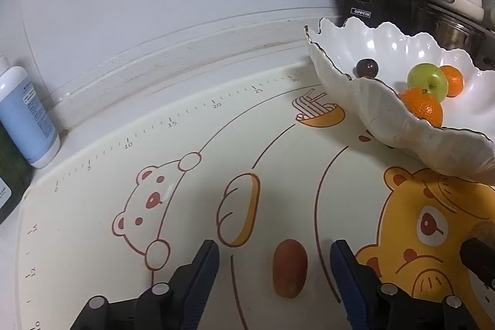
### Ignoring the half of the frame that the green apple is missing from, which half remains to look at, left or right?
right

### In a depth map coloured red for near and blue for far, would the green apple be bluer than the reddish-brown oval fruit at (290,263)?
yes

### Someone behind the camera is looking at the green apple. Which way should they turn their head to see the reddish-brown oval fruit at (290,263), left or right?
left

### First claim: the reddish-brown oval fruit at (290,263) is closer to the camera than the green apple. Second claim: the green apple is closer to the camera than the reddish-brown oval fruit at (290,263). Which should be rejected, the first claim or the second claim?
the second claim

